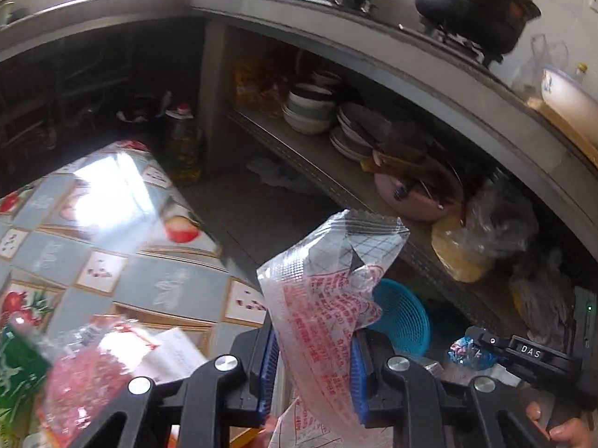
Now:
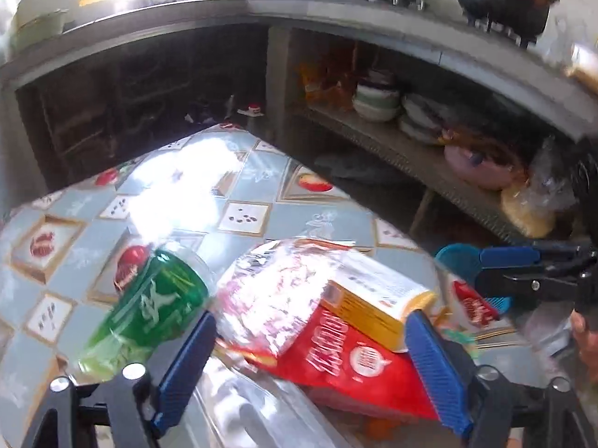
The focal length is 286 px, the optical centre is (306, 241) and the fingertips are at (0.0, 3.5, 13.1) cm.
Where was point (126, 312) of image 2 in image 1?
out of view
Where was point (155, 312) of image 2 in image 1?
[7, 381]
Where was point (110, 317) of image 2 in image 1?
out of view
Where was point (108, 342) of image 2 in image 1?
out of view
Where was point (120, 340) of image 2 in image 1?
out of view
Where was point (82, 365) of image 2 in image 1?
out of view
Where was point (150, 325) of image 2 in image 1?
[6, 392]
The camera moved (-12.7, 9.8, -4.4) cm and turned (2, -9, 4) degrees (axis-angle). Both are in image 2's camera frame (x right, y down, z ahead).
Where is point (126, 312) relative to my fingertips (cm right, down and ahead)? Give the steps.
In image 1: out of view, so can't triangulate
Estimated depth ≈ 19.4 cm
Right of the camera ≈ -14.7 cm
Down from the camera ≈ 5.8 cm
From the fingertips = (right, down, depth) - fingertips = (-14.7, 5.8, 19.4) - (0.0, 3.5, 13.1) = (-14.7, 2.3, 6.3) cm
Is that point where the fingertips would close? no
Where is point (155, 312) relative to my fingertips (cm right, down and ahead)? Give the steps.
In image 1: (7, 381)
Lens distortion: too large to triangulate
Estimated depth ≈ 20.3 cm
Right of the camera ≈ -12.3 cm
Down from the camera ≈ 5.8 cm
From the fingertips = (right, down, depth) - fingertips = (-12.3, 5.8, 20.3) - (0.0, 3.5, 13.1) = (-12.3, 2.3, 7.2) cm
Is that point where the fingertips would close? no
